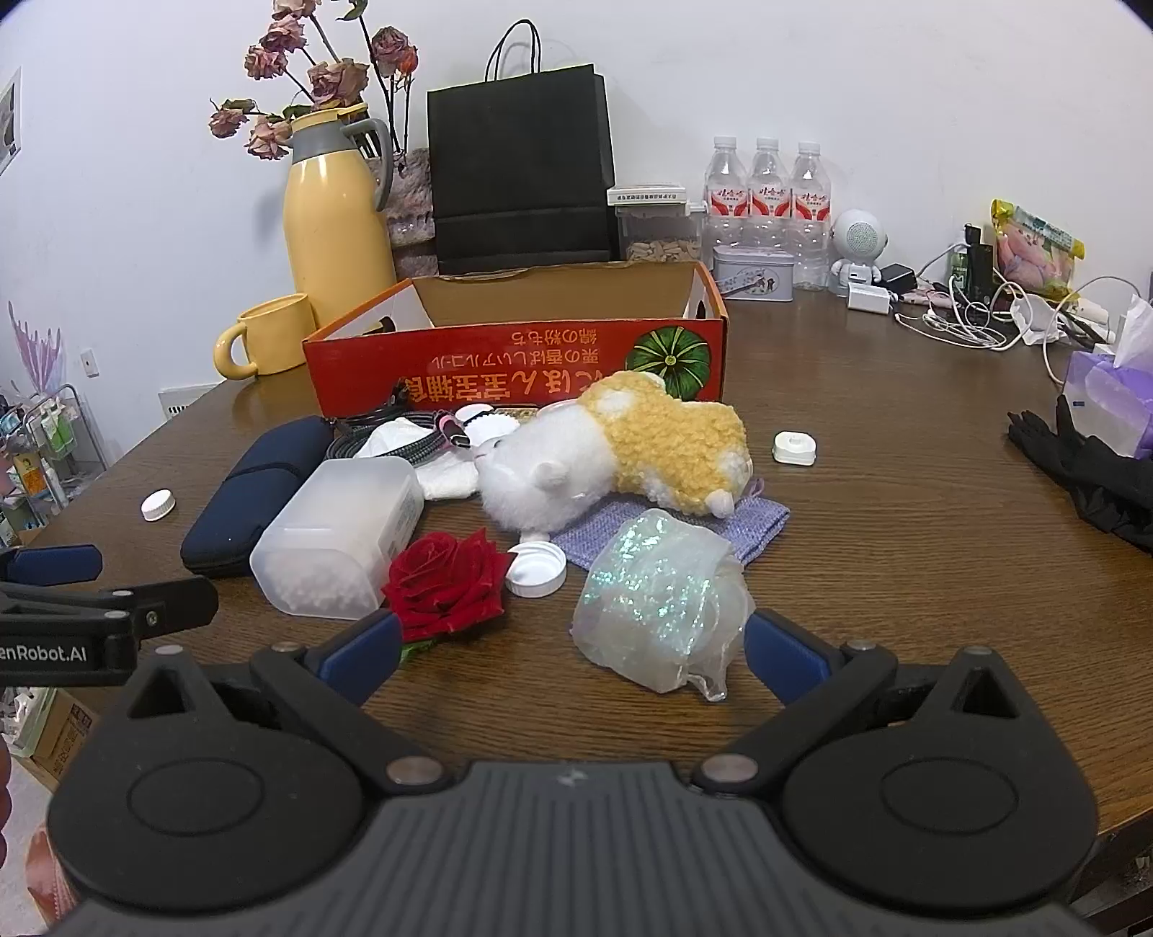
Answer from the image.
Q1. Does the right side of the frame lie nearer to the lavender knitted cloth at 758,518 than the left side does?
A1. yes

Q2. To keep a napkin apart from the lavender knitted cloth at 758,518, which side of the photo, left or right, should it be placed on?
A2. left

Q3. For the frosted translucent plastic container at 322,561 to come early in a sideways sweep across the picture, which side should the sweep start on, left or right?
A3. left

